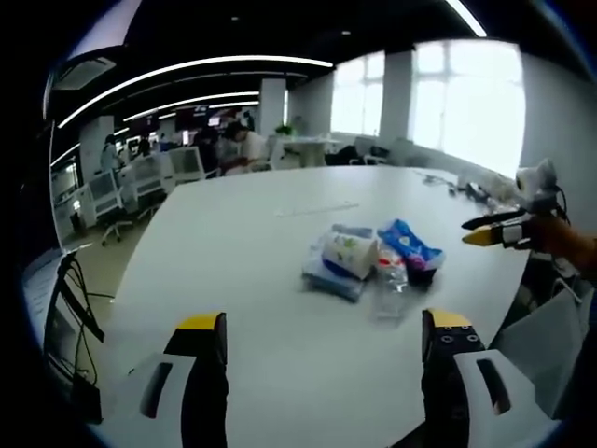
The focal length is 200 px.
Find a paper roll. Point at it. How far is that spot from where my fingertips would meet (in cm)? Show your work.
Where the fingertips would meet: pixel (314, 306), depth ≈ 12.4 cm
Paper roll: pixel (351, 252), depth ≈ 33.1 cm
Forward = object depth - fingertip depth = 33.1 - 12.4 = 20.7 cm
Right of the fingertips ≈ 5.8 cm
Down from the fingertips ≈ -1.3 cm
Total distance = √(forward² + right² + down²) = √(20.7² + 5.8² + (-1.3)²) = 21.5 cm
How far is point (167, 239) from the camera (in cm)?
43.0
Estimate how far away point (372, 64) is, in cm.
267.1
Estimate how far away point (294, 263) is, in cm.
39.1
